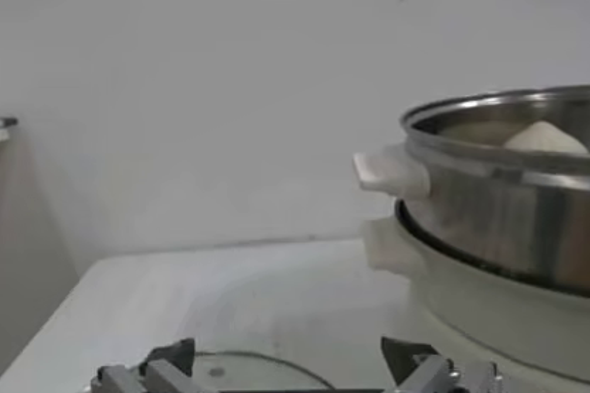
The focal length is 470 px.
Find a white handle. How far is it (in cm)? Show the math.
Location: (392, 173)
Opposite edges: (359, 181), (425, 168)
Span in pixels = sqrt((425 - 359)^2 + (181 - 168)^2) = 67 px
Physical span ≈ 4.4 cm
Distance from the camera = focal length * physical span / span in pixels = 470 * 4.4 / 67 = 30.9 cm
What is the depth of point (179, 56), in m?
0.622
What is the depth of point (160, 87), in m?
0.637
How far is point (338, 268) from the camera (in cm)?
61.2
